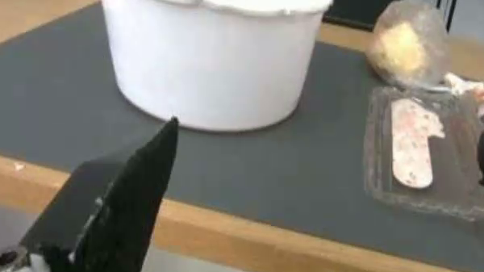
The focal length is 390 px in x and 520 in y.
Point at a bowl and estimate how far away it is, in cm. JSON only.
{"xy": [213, 57], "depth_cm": 30.2}
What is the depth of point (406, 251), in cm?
27.4
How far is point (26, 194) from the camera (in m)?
0.268
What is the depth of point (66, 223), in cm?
7.9
